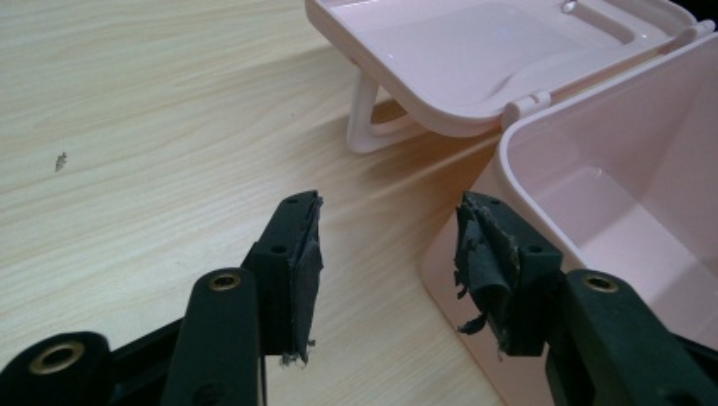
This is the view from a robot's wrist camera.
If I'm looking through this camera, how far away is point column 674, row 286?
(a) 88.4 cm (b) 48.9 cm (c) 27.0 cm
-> c
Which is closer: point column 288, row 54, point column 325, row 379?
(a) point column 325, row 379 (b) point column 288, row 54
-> a
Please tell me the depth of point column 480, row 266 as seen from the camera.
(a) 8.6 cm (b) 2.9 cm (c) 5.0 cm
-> a
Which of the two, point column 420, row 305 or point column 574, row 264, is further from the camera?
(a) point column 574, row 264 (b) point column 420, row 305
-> b
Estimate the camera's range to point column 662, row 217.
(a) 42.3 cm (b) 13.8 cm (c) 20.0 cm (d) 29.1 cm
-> d
